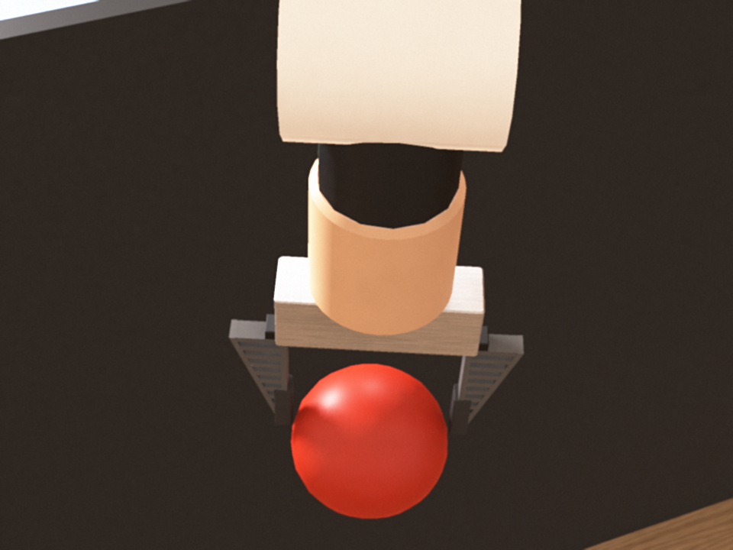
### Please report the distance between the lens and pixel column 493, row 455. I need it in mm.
1467

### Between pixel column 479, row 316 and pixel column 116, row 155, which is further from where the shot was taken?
pixel column 116, row 155

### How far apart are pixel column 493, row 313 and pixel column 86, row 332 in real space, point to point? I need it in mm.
414

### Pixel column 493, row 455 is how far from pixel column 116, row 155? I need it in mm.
708

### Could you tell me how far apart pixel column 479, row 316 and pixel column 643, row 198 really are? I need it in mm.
672

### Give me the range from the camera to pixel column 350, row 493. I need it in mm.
631

